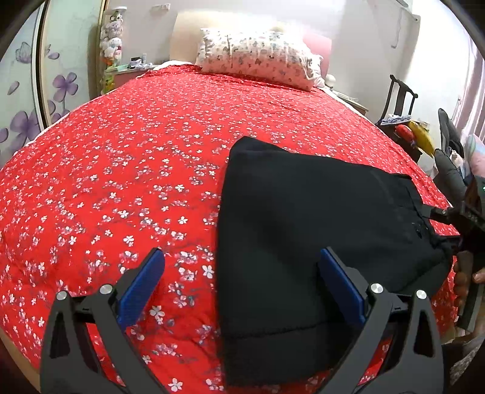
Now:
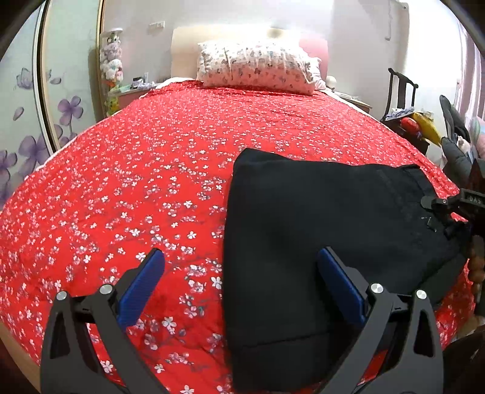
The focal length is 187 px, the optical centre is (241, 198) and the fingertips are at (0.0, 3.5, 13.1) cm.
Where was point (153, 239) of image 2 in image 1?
[142, 223]
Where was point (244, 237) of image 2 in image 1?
[238, 226]
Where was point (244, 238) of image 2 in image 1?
[238, 226]
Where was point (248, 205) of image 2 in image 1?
[243, 193]
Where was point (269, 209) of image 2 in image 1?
[265, 198]
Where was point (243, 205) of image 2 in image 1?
[239, 194]
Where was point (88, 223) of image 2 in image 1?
[75, 202]
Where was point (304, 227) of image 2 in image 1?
[299, 220]
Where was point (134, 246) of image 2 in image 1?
[122, 229]
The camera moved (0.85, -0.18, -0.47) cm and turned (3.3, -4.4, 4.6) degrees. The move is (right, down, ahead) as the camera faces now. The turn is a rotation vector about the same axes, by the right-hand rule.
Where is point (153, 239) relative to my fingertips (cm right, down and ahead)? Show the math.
In image 1: (142, 223)
Lens distortion: too large to triangulate
Estimated depth: about 16.2 cm
Right of the camera: about -8.4 cm
Down from the camera: about 3.9 cm
Offset = (right, down, depth) - fingertips = (-8.4, 3.9, 16.2) - (0.0, 3.5, 13.1) = (-8.4, 0.4, 3.1) cm
Is that point where the fingertips would close? no
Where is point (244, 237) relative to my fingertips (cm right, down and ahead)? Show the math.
In image 1: (238, 226)
Lens distortion: small
Corrected for the turn = (238, 226) rotated by (-3.3, 4.4, -4.6) degrees = (255, 237)
Shift in x = 255 - 244 = 11 px
Pixels from centre = 255 - 241 = 14 px
Depth = (focal length * move right - pixels from centre * move ahead) / shift = (187 * 0.85 - 14 * (-0.47)) / 11 = (158.95 - (-6.58)) / 11 = 165.53 / 11 = 15.0 cm
Right of the camera = (x - centre x) * depth / focal length = (244 - 241) * 15.0 / 187 = 0.2 cm
Down from the camera = (y - centre y) * depth / focal length = (237 - 198) * 15.0 / 187 = 3.1 cm
Offset = (right, down, depth) - fingertips = (0.2, 3.1, 15.0) - (0.0, 3.5, 13.1) = (0.2, -0.4, 1.9) cm
Is that point where the fingertips would close? no
